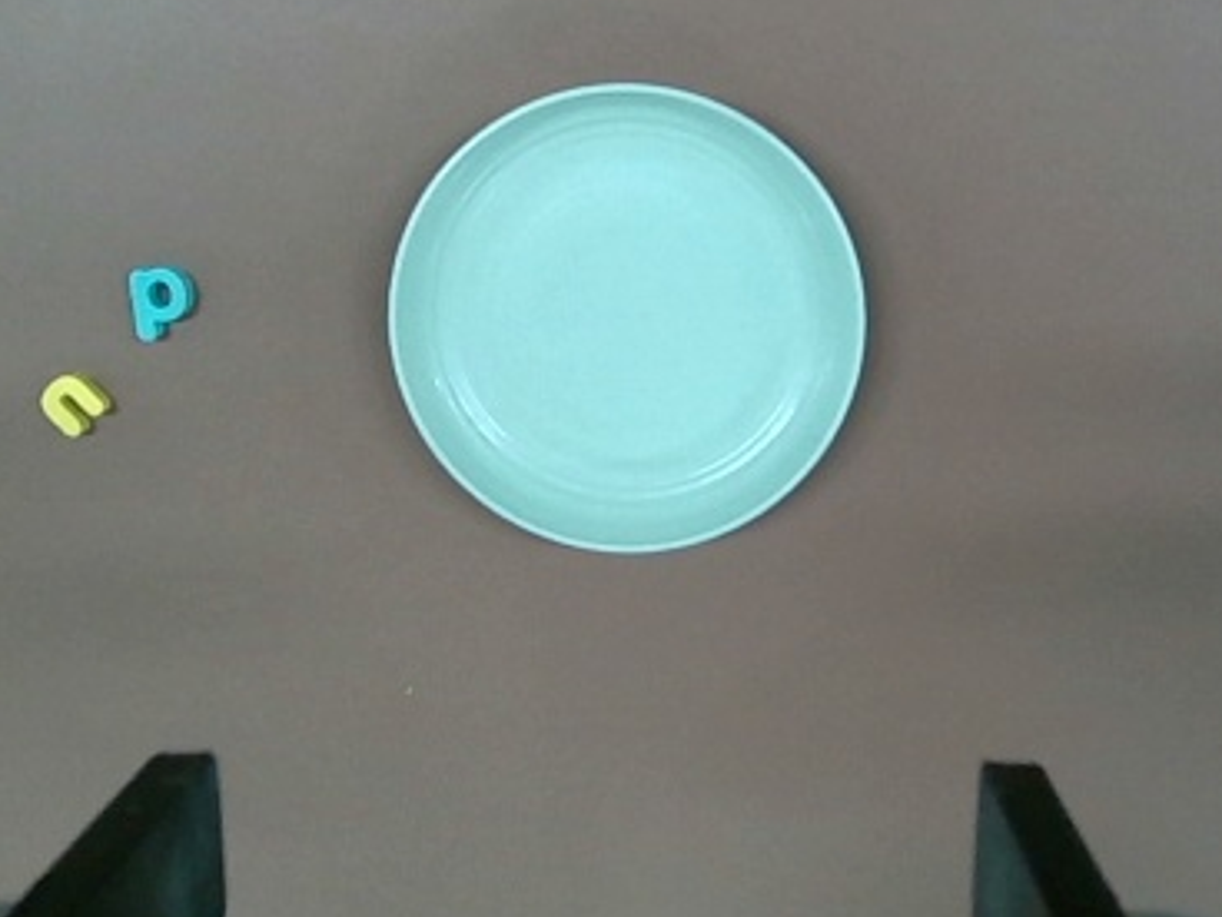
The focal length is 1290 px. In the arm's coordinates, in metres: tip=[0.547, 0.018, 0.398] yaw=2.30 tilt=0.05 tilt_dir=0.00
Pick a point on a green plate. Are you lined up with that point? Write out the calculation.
Green plate: at (629, 317)
Going straight down, the gripper lands at: (692, 322)
Error right in the picture ≈ -0.027 m
Error up in the picture ≈ 0.003 m
Picture right, in the arm's axes = (cos(yaw), sin(yaw)) = (cos(2.30), sin(2.30)) = (-0.666, 0.746)
Picture up, in the arm's axes = (-sin(yaw), cos(yaw)) = (-0.746, -0.666)
Move = error right × picture right + error up × picture up = -0.027 × (-0.666, 0.746) + 0.003 × (-0.746, -0.666) = (0.016, -0.022) m
New position = tip + move = (0.547, 0.018) + (0.016, -0.022) = (0.563, -0.004) m
Length of the move = √(0.016² + (-0.022)²) = 0.027 m
Lined up (within 0.02 m)? 0.027 ≥ 0.02, so no
